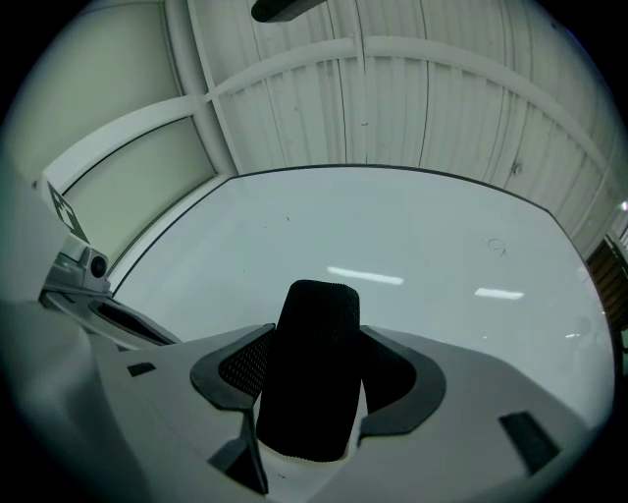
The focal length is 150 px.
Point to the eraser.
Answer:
[311, 368]

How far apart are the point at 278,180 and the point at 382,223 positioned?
306 mm

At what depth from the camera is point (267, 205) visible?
0.276 m

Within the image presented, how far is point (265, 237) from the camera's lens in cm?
20.7

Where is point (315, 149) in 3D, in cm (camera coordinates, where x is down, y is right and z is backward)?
(-102.8, -0.5, -133.2)

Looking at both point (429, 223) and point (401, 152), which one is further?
point (401, 152)

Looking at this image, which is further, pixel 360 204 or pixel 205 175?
pixel 205 175

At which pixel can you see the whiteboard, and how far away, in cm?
(433,255), 14.3 cm

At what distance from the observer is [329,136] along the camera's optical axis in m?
1.197

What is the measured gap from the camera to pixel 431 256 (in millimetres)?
142

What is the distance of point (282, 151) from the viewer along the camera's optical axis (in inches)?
56.79

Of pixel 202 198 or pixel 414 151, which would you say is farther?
pixel 414 151

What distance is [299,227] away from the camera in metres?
0.210

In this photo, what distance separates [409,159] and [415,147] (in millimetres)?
123

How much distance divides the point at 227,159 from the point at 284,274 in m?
2.155

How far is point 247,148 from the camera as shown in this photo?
1482 millimetres

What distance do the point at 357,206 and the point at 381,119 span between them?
1.374 meters

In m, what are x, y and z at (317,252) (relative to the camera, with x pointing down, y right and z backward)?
(0.002, 0.002, -0.172)

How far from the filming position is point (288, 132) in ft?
4.157
